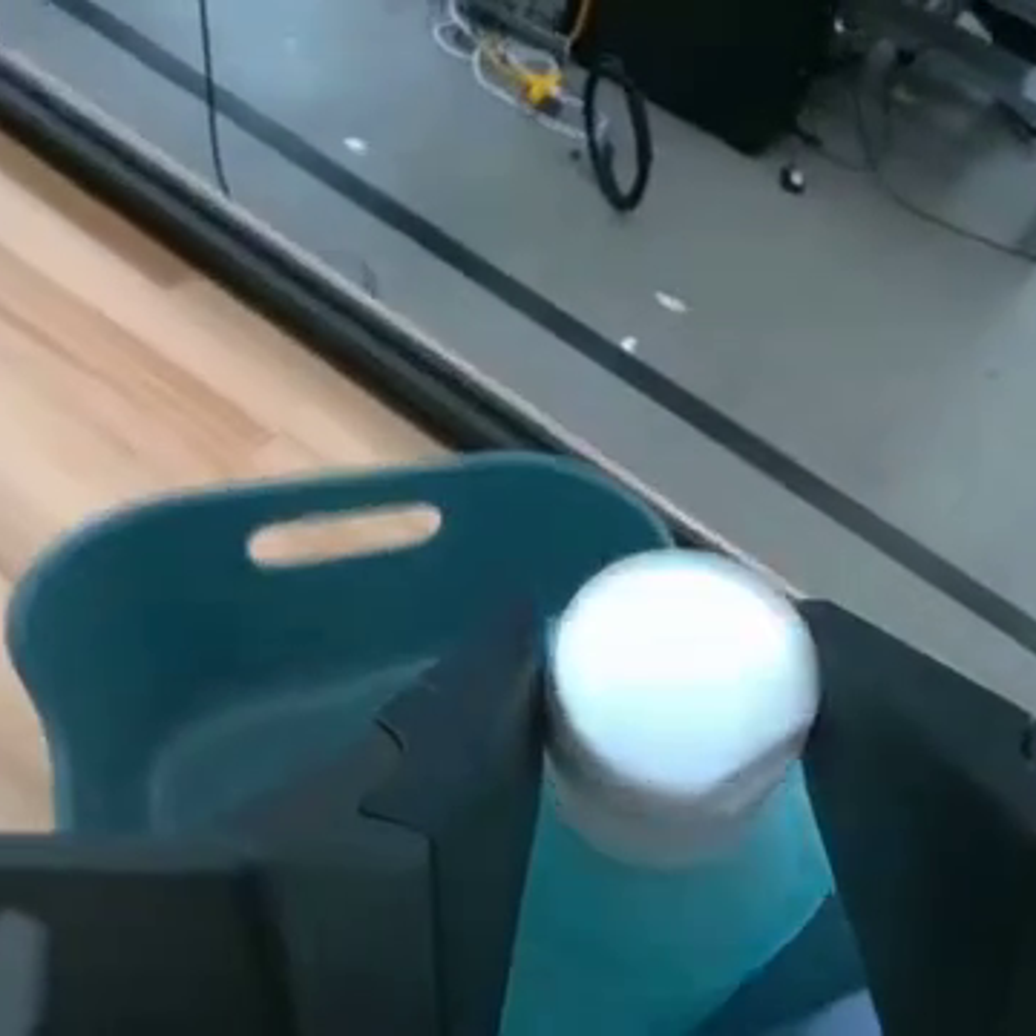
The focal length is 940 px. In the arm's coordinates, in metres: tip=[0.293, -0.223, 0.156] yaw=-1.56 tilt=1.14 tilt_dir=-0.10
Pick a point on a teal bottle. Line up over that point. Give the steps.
Teal bottle: pixel (671, 692)
Going straight down, the gripper lands at: (684, 681)
Gap right in the image ≈ -0.006 m
Gap up in the image ≈ -0.012 m
Image right, in the arm's axes = (cos(yaw), sin(yaw)) = (cos(-1.56), sin(-1.56)) = (0.011, -1.000)
Image up, in the arm's axes = (-sin(yaw), cos(yaw)) = (1.000, 0.011)
Move = gap right × image right + gap up × image up = -0.006 × (0.011, -1.000) + (-0.012) × (1.000, 0.011) = (-0.012, 0.006) m
Target = tip + move = (0.293, -0.223) + (-0.012, 0.006) = (0.281, -0.217) m
Distance to move = √((-0.012)² + 0.006²) = 0.013 m
Lined up before the move (within 0.02 m)? 0.013 < 0.02, so yes
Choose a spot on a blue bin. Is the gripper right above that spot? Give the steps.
Blue bin: pixel (174, 623)
Going straight down, the gripper lands at: (684, 681)
Gap right in the image ≈ -0.088 m
Gap up in the image ≈ 0.076 m
Image right, in the arm's axes = (cos(yaw), sin(yaw)) = (cos(-1.56), sin(-1.56)) = (0.011, -1.000)
Image up, in the arm's axes = (-sin(yaw), cos(yaw)) = (1.000, 0.011)
Move = gap right × image right + gap up × image up = -0.088 × (0.011, -1.000) + 0.076 × (1.000, 0.011) = (0.075, 0.089) m
Target = tip + move = (0.293, -0.223) + (0.075, 0.089) = (0.368, -0.134) m
Distance to move = √(0.075² + 0.089²) = 0.116 m
Lined up (within 0.02 m)? 0.116 ≥ 0.02, so no
